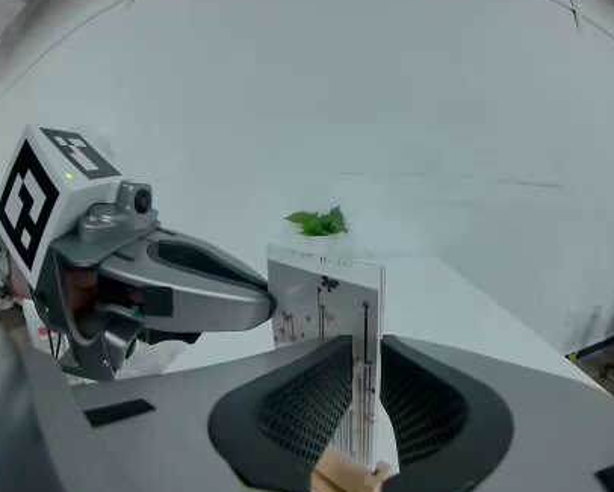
Range to pixel (218, 120)? (Unit: millimetres)
790 mm

How much distance lies between pixel (419, 221) and pixel (218, 120), point to point? (Unit: millimetres)
823 mm

Please report the distance between the lens and pixel (440, 256). (Unit: millimetres)
734 mm

